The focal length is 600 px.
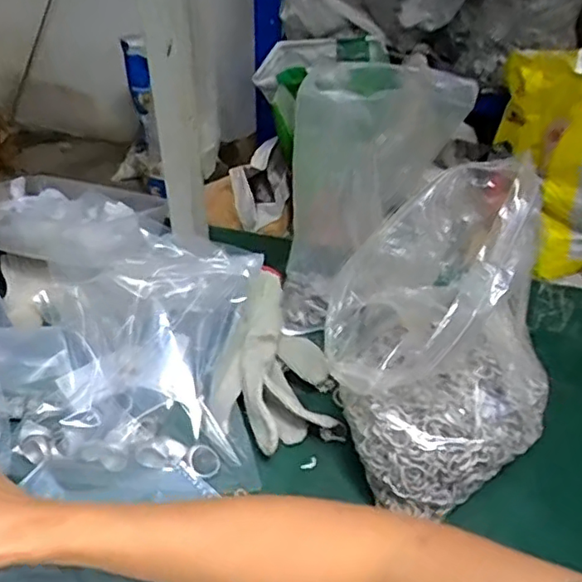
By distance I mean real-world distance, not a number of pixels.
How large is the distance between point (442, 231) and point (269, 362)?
0.628 feet

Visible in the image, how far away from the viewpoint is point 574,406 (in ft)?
1.754

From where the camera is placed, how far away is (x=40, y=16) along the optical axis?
2182 millimetres

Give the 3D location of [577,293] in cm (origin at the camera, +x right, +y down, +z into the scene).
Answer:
(31.6, 0.3, 66.8)

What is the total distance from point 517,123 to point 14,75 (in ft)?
6.311

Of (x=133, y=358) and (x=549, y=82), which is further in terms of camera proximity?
(x=549, y=82)

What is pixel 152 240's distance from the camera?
574mm

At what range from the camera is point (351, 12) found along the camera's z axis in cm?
162.1

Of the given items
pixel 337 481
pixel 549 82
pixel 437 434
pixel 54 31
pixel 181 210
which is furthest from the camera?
pixel 54 31

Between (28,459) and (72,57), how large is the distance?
2.122m

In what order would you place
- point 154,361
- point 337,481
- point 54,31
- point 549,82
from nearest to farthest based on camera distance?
point 337,481
point 154,361
point 549,82
point 54,31

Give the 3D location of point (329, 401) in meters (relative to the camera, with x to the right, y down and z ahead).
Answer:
(0.035, 0.100, 0.545)

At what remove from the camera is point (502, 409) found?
1.478 ft

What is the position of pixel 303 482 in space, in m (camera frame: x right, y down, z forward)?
(0.010, 0.156, 0.490)

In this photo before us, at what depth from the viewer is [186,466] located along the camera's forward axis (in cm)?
48.5

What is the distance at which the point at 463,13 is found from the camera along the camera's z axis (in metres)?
1.507

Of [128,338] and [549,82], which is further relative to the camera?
[549,82]

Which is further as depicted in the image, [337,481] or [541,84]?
[541,84]

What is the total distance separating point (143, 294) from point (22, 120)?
2315mm

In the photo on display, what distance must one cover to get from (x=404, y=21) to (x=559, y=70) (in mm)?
511

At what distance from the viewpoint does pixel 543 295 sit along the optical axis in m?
0.676

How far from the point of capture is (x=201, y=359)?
0.542 metres

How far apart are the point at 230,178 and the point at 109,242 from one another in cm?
92.2
